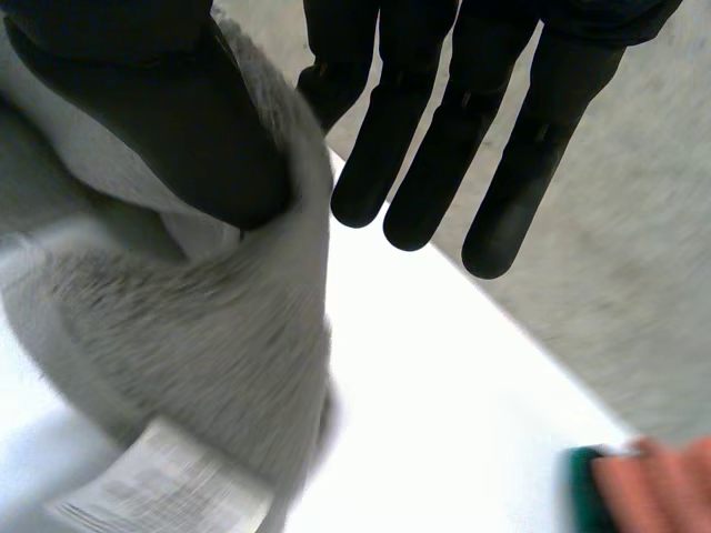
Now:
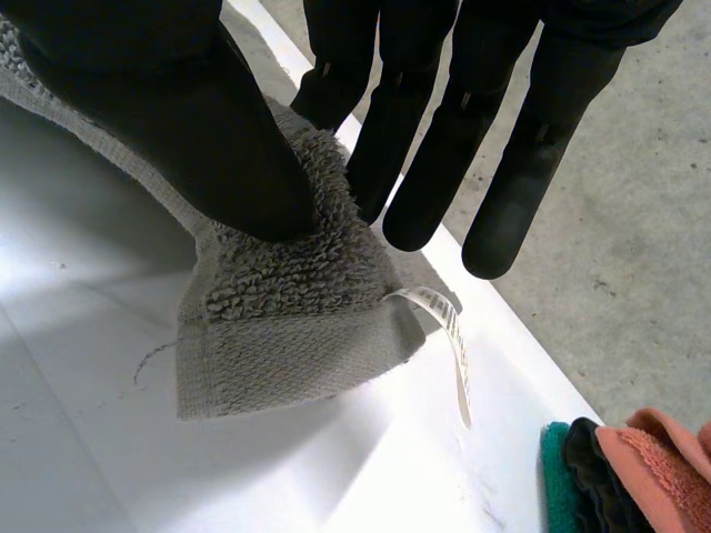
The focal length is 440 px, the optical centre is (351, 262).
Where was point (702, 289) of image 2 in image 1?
[696, 302]
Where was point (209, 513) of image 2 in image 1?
out of view
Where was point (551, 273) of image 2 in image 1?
[559, 301]
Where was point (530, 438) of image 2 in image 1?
[551, 464]
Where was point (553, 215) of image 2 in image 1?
[554, 250]
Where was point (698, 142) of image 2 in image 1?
[672, 176]
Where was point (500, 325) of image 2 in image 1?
[518, 358]
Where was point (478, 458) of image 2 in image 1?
[506, 493]
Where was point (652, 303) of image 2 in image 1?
[653, 319]
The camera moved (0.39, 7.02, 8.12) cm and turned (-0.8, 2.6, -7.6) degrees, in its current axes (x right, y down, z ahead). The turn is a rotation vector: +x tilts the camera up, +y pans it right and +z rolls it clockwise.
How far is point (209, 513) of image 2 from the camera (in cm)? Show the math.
Match in image 1: out of view, so can't triangulate
Depth ≈ 13.6 cm
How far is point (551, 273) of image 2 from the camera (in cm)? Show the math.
Match in image 1: (559, 301)
Lens distortion: small
Without the rotation = (559, 301) rotated by (0.8, -2.6, 7.6) degrees = (528, 319)
Parallax in y = 319 − 273 = 46 px
Pixels from centre = 319 − 262 = 57 px
Depth = (focal length × move down − pixels from centre × move ahead) ÷ parallax = (440 × 7.02 − 57 × 8.12) ÷ 46 = (3088.8 − 462.84) ÷ 46 = 2625.96 ÷ 46 = 57.1 cm
